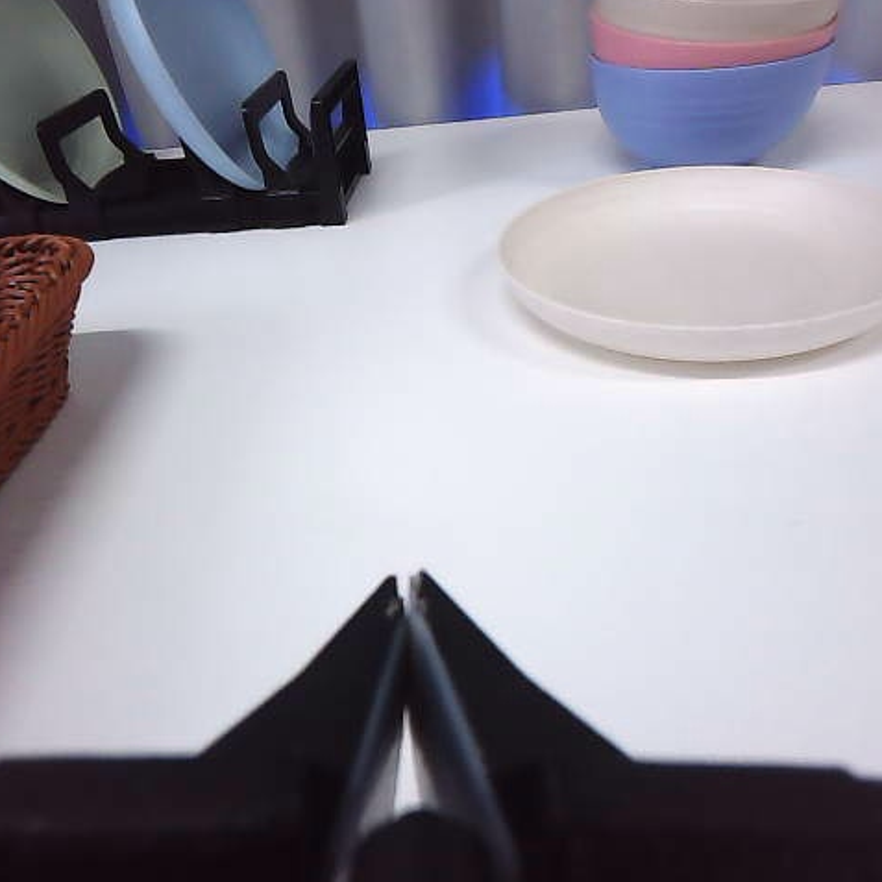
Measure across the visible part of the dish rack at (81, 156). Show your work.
True span ≈ 10.1 cm
Endpoints: (76, 103), (90, 239)
Apparent span = √((90 − 76)² + (239 − 103)²) = 137 px
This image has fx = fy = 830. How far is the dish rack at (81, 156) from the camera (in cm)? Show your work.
Depth = focal length × true span / apparent span = 830 × 10.1 / 137 = 61.2 cm
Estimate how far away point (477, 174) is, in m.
0.624
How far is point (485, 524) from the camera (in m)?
0.294
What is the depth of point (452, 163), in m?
0.654
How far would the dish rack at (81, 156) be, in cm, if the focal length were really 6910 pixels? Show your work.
Depth = focal length × true span / apparent span = 6910 × 10.1 / 137 = 509.4 cm
